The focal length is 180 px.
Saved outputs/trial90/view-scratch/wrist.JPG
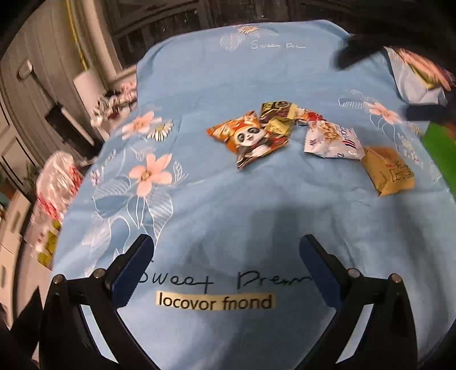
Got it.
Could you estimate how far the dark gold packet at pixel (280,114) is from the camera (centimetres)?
20.6 centimeters

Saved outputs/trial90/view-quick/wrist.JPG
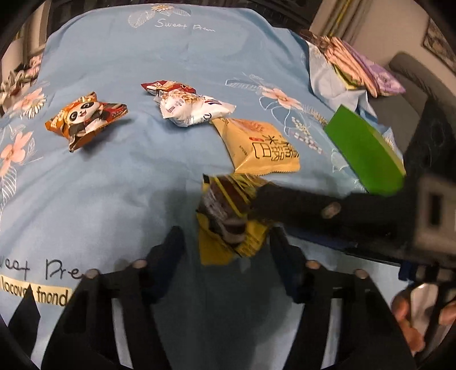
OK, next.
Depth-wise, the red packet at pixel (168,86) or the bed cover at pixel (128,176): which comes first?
the bed cover

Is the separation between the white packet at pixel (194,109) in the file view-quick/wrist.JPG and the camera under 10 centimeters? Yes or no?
no

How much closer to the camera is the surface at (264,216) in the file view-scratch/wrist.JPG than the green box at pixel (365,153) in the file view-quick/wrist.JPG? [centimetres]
5.6 centimeters

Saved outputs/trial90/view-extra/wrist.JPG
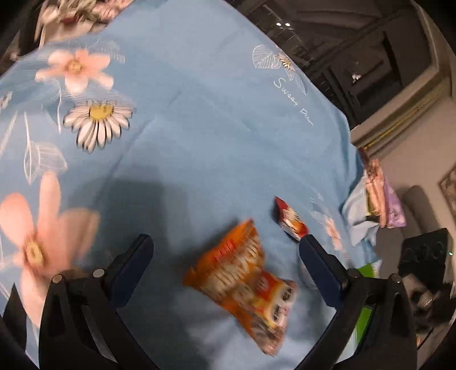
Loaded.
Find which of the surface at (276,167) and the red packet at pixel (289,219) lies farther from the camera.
the surface at (276,167)

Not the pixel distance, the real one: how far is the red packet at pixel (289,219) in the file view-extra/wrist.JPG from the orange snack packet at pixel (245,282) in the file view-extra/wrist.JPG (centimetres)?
14.5 centimeters

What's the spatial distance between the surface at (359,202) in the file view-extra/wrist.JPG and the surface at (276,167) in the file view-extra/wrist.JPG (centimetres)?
55.5 centimeters

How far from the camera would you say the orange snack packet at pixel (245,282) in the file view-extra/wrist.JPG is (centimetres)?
9.8 centimeters

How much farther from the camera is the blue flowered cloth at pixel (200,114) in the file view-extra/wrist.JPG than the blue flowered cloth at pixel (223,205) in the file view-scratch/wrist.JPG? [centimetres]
4.2 centimeters

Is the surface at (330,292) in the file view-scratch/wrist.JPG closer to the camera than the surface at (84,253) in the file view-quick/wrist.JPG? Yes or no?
yes

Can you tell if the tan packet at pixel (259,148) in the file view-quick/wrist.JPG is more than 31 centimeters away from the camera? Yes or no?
no

